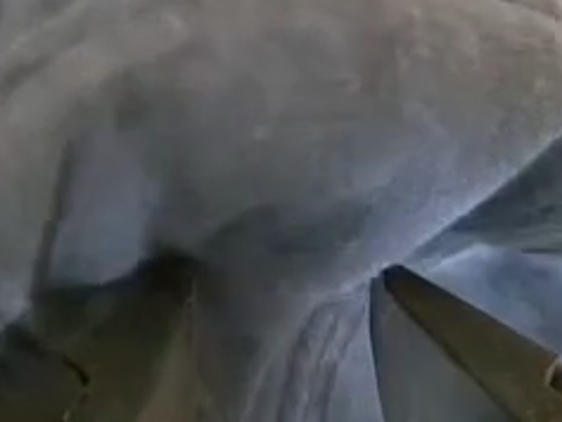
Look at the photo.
- farther from viewpoint the spot at pixel (309,416) vs the spot at pixel (508,347): spot at pixel (309,416)
- d(the spot at pixel (243,333), the spot at pixel (508,347)) (inches): 1.4
- the spot at pixel (164,155) camera depth (inches): 3.6
- the spot at pixel (243,333) depth (from camera) (inches): 4.1
